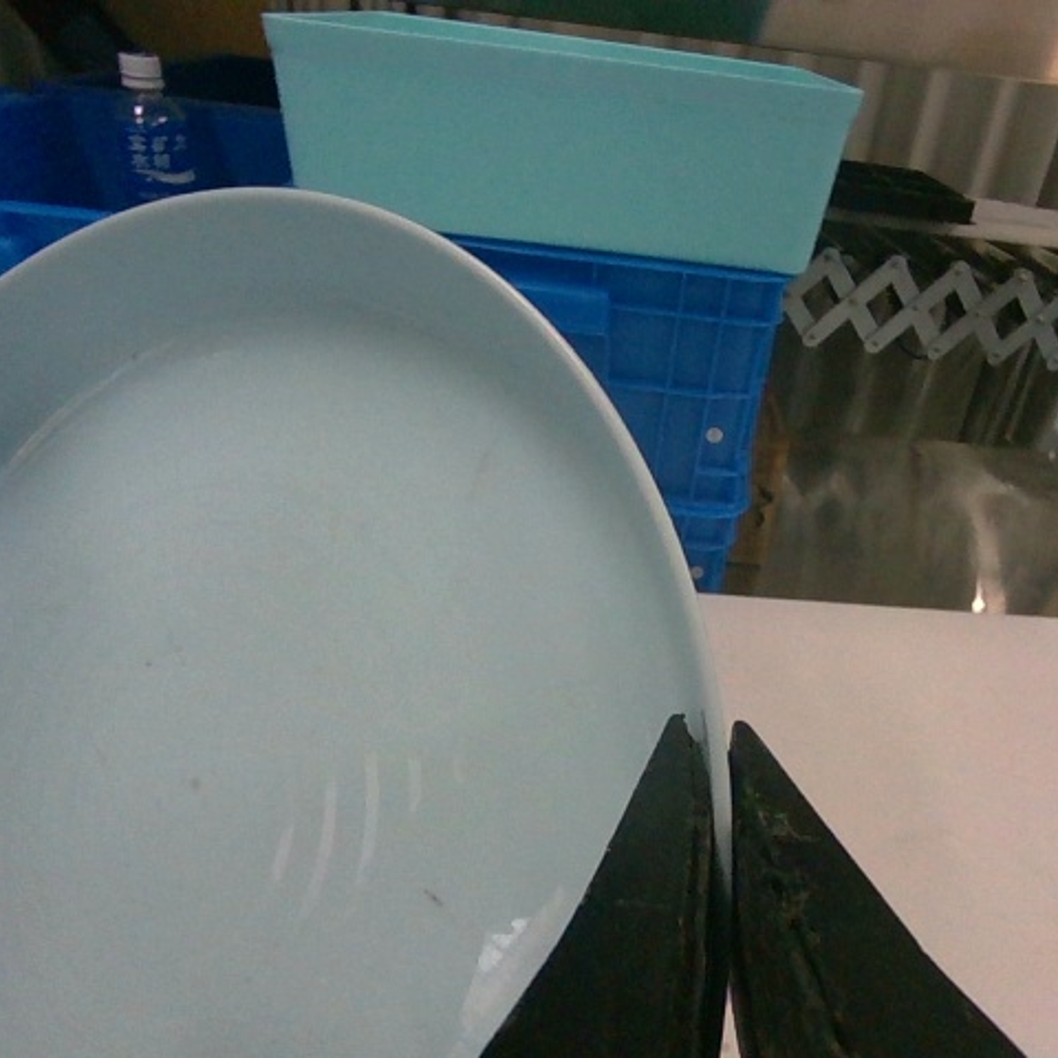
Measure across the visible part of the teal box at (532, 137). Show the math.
Real size ≈ 30.5 cm
Edges: (282, 103), (832, 179)
Size in the image = √((832 − 282)² + (179 − 103)²) = 555 px
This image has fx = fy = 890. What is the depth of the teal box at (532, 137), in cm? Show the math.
Depth = focal length × real size ÷ size in the image = 890 × 30.5 ÷ 555 = 48.9 cm
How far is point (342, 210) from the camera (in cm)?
11.6
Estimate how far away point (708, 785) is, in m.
0.09
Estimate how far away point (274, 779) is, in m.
0.13
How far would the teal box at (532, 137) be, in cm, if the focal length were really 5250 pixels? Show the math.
Depth = focal length × real size ÷ size in the image = 5250 × 30.5 ÷ 555 = 288.5 cm
